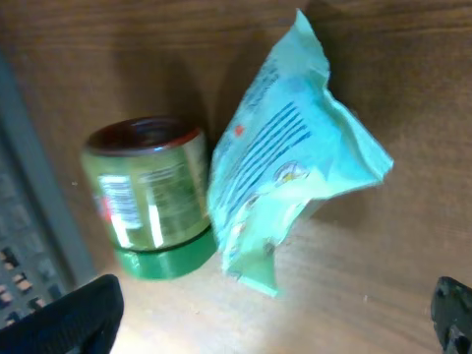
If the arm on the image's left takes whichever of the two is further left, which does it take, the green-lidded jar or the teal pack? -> the green-lidded jar
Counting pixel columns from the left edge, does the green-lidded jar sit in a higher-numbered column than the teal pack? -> no
